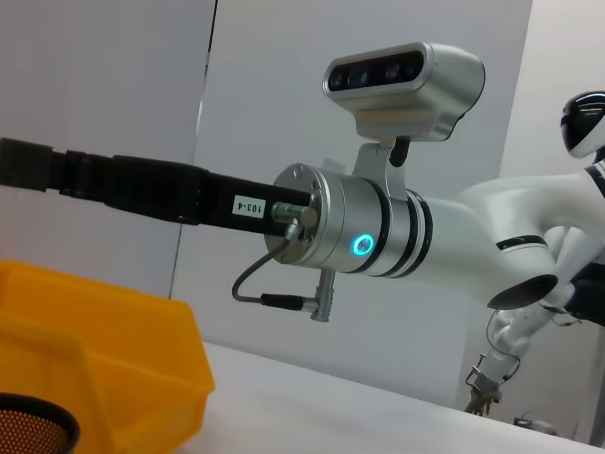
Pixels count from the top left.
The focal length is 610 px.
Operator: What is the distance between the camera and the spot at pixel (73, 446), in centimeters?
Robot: 26.6 cm.
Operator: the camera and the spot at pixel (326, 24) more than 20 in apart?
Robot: Yes.
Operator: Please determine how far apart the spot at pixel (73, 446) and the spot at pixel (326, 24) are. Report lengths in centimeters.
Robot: 64.0 cm.
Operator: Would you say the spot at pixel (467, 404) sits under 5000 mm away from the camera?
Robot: Yes.
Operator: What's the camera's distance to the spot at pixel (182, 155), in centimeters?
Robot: 82.7 cm.
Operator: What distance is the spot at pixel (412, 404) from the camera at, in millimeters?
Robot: 716 mm.
